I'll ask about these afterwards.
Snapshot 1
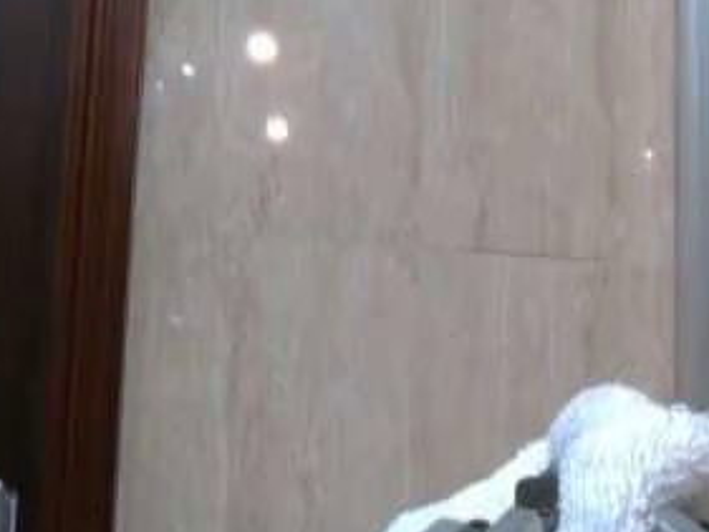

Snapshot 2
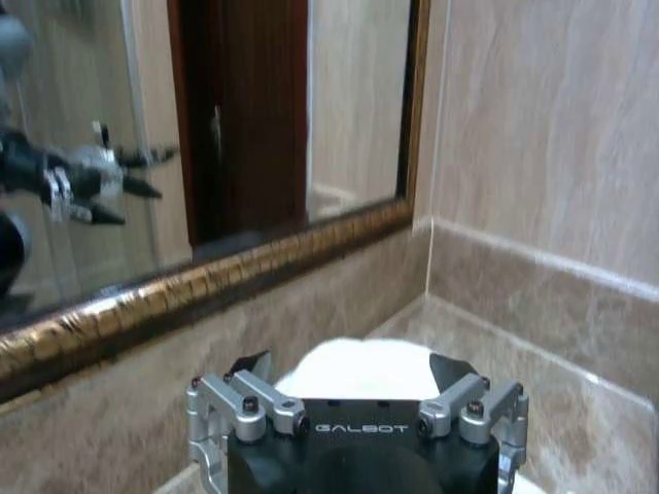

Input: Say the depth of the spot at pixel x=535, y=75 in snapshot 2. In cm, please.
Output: 49.0 cm
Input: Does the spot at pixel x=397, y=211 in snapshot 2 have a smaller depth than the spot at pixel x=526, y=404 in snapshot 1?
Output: yes
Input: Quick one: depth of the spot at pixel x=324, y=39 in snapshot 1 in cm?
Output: 76.7 cm
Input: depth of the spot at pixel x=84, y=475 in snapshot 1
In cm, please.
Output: 71.2 cm
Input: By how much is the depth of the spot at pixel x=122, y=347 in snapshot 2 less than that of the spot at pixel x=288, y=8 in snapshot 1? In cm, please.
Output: 49.6 cm
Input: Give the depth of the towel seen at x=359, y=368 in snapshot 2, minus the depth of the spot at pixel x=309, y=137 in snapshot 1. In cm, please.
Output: -44.8 cm
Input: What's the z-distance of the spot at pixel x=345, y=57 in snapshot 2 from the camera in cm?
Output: 67.6 cm
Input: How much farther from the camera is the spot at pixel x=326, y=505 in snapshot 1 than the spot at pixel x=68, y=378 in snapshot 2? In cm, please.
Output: 48.6 cm
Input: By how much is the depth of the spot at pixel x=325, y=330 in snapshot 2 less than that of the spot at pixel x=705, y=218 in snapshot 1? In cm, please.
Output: 30.6 cm
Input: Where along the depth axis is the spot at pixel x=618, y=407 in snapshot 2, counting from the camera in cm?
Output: 44.5 cm
